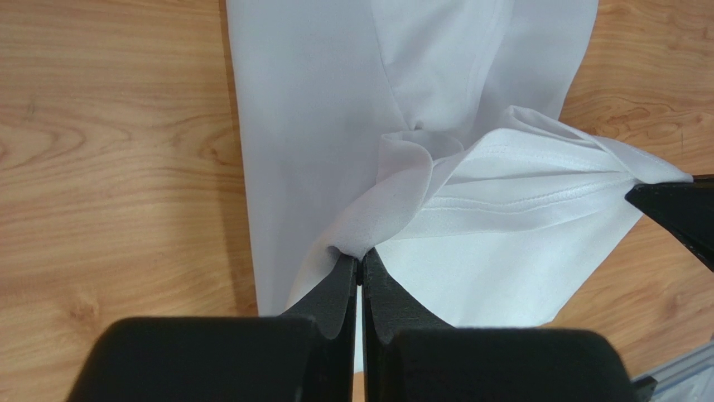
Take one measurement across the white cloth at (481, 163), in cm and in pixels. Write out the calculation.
Real size ≈ 22.7 cm
Edges: (244, 163), (666, 163)
Size in the image = 666 - 244 = 422 px
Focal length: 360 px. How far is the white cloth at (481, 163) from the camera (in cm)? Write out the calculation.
Distance = focal length * real size / size in the image = 360 * 22.7 / 422 = 19.4 cm
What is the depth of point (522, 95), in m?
0.239
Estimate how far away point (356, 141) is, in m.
0.209
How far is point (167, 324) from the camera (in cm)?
3.3
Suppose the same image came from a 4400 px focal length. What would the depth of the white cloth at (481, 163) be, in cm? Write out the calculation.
Distance = focal length * real size / size in the image = 4400 * 22.7 / 422 = 236.7 cm
